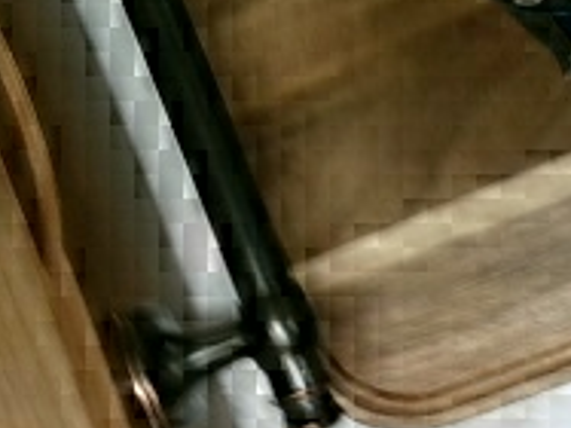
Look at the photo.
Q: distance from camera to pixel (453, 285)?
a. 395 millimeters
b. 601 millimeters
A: a. 395 millimeters
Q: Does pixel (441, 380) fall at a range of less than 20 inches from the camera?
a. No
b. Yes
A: b. Yes
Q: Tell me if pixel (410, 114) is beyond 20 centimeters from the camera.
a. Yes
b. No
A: a. Yes
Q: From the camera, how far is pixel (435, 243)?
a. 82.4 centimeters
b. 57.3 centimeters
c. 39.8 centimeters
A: c. 39.8 centimeters
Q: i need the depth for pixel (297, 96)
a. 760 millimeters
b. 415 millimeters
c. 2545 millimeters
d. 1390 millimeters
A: b. 415 millimeters
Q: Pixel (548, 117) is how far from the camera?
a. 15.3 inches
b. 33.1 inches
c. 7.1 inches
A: a. 15.3 inches
